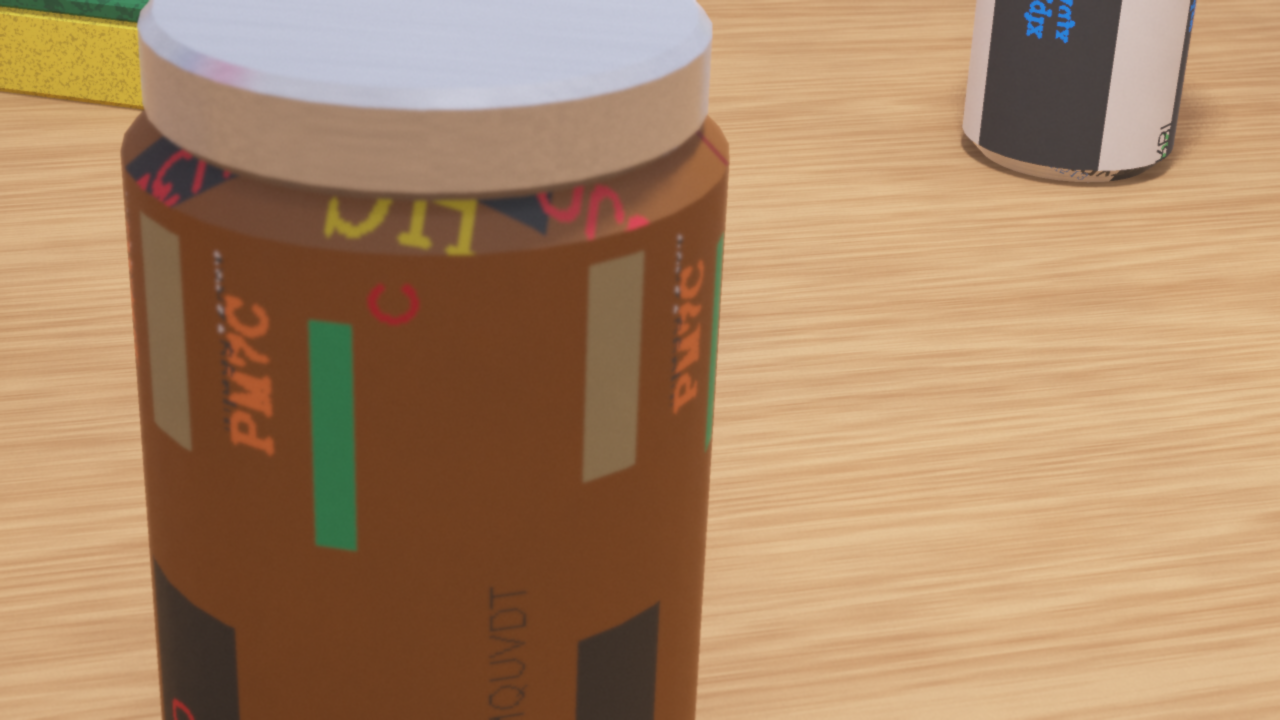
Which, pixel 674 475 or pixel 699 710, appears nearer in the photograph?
pixel 674 475

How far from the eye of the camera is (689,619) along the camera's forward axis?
0.317 metres

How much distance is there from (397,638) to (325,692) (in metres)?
0.015

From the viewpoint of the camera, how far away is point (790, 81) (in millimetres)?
719

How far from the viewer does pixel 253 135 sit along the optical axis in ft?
0.858

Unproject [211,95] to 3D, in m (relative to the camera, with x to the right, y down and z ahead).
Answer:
(-0.054, -0.034, 0.263)

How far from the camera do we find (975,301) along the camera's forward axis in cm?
55.3

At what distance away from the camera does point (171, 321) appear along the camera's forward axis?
0.916ft

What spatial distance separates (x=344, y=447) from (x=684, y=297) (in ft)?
0.167

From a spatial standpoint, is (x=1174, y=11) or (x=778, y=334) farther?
(x=1174, y=11)

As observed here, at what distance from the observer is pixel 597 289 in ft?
0.887

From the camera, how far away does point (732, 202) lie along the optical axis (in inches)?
24.09

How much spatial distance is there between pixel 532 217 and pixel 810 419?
9.09 inches

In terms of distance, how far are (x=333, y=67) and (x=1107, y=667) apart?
21.0cm

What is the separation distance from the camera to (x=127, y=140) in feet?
0.952

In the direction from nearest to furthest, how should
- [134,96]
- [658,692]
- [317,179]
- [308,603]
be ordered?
[317,179] → [308,603] → [658,692] → [134,96]

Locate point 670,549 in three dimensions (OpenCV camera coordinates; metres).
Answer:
(0.004, 0.028, 0.302)
